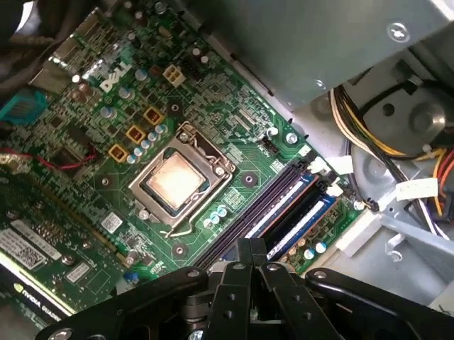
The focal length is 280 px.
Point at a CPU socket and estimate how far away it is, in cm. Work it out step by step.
Pixel: (191, 170)
Endpoints: (150, 213), (212, 145)
Span in pixels = √((212 - 150)² + (213 - 145)²) = 92 px
Real span ≈ 6.7 cm
Depth = focal length × real span / span in pixels = 280 × 6.7 / 92 = 20.4 cm
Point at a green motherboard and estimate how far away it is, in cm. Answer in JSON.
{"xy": [158, 142], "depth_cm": 20.2}
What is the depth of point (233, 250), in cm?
20.3
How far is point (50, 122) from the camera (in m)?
0.202
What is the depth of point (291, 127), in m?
0.206
